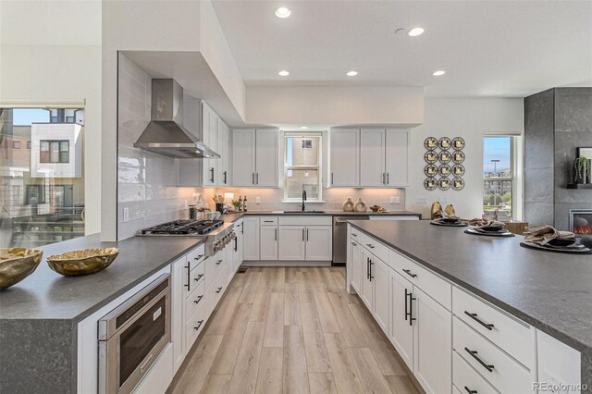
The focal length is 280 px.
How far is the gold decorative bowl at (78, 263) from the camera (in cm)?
127.1
